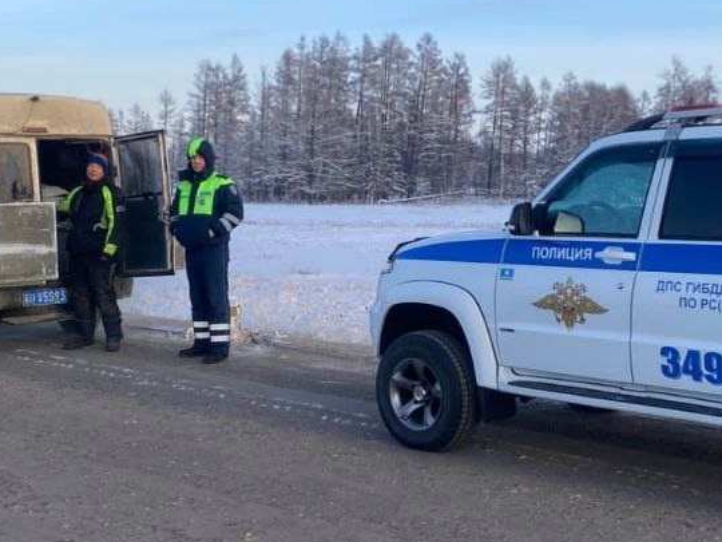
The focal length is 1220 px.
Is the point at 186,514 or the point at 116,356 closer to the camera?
the point at 186,514

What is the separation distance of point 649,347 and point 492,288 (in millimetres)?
1207

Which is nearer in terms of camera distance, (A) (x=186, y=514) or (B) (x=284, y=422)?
(A) (x=186, y=514)

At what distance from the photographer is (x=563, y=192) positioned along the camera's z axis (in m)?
7.31

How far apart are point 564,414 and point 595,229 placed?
2540 millimetres

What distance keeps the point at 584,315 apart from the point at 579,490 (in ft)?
3.31

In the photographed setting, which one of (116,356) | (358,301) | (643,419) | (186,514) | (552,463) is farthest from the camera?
(358,301)

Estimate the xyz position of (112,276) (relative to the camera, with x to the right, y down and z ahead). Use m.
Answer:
(-2.58, 0.06, 12.83)

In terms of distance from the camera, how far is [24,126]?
12378 mm

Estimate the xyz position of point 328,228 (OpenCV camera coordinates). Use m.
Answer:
(-1.19, -1.58, 45.10)

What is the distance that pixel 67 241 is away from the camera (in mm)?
12450

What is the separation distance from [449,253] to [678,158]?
1.72m

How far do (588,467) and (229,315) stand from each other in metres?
5.65

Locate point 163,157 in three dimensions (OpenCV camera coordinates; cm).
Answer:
(-207, -120, 1295)

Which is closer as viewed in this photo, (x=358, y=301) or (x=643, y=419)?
(x=643, y=419)

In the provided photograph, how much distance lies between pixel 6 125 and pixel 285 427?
5.25 meters

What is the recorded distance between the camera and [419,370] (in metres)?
8.10

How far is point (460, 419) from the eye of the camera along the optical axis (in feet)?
25.5

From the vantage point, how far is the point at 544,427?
8777 millimetres

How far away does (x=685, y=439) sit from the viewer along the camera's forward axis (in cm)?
830

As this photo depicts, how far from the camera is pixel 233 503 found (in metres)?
6.72

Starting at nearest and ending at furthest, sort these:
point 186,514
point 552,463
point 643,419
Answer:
point 186,514, point 552,463, point 643,419

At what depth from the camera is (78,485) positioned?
7.15m
